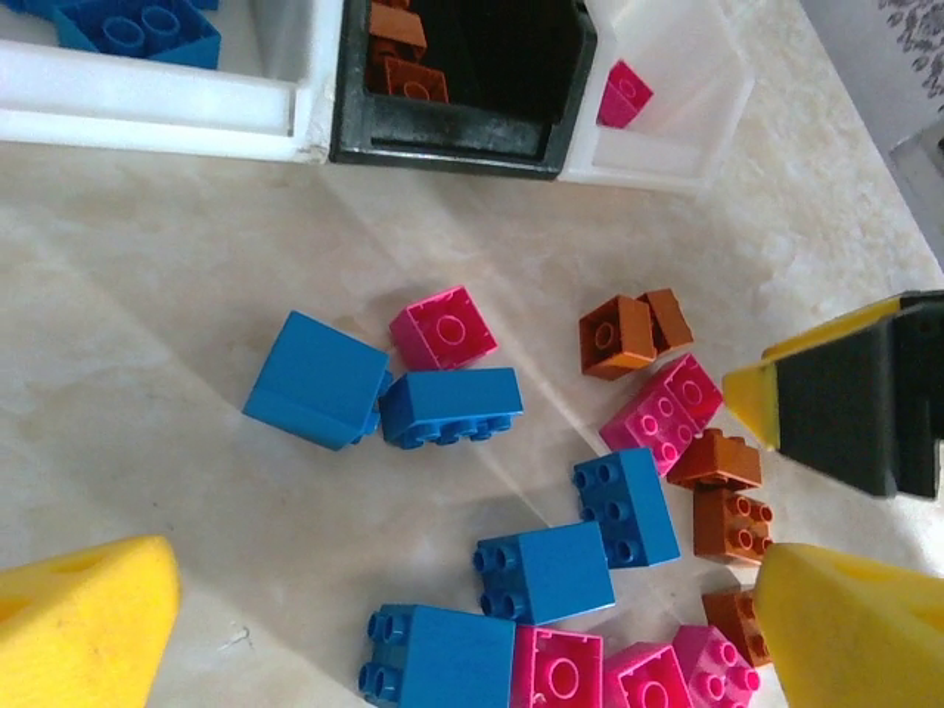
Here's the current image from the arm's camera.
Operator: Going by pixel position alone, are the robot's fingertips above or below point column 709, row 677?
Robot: above
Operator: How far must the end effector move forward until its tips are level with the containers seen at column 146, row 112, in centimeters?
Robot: ~14.3cm
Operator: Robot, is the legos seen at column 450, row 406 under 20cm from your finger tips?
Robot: yes
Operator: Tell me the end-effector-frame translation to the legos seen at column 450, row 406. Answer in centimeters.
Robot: left 0.6cm, down 3.9cm and forward 11.7cm
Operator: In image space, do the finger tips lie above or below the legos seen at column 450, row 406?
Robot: below
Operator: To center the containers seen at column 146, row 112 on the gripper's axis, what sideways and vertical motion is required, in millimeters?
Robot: left 110mm and up 61mm
